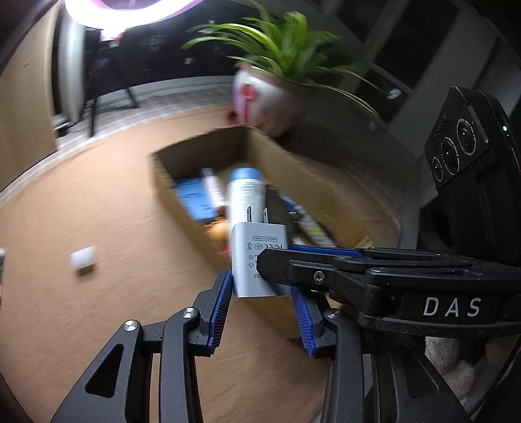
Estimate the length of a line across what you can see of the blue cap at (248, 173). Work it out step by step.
Real span ≈ 4.5 cm
Opposite edges: (230, 174), (261, 173)
Span in the image = √((261 - 230)² + (174 - 173)²) = 31 px
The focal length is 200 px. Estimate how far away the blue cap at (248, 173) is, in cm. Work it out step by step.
Depth = focal length × real span / span in the image = 200 × 4.5 / 31 = 29.0 cm
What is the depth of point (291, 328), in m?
0.169
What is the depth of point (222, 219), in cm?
23.6
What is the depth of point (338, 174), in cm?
43.2
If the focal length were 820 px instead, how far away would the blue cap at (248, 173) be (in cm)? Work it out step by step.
Depth = focal length × real span / span in the image = 820 × 4.5 / 31 = 119.0 cm
